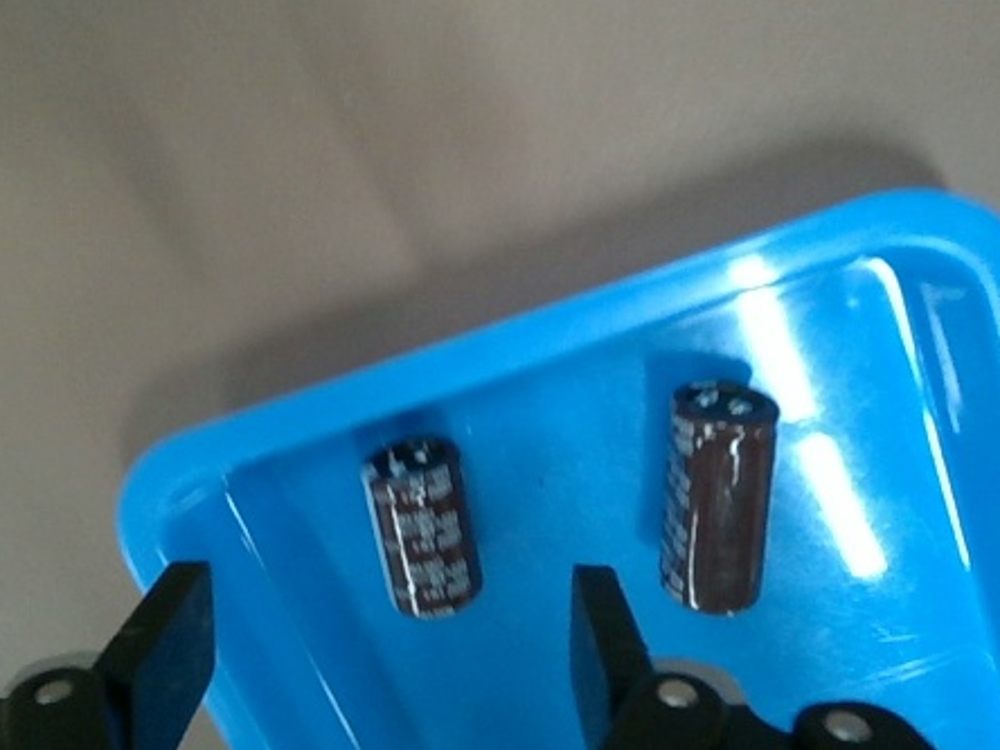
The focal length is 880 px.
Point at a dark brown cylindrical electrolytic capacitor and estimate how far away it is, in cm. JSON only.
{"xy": [724, 422], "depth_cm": 23.4}
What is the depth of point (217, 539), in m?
0.277
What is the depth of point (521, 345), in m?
0.227
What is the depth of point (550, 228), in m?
0.250
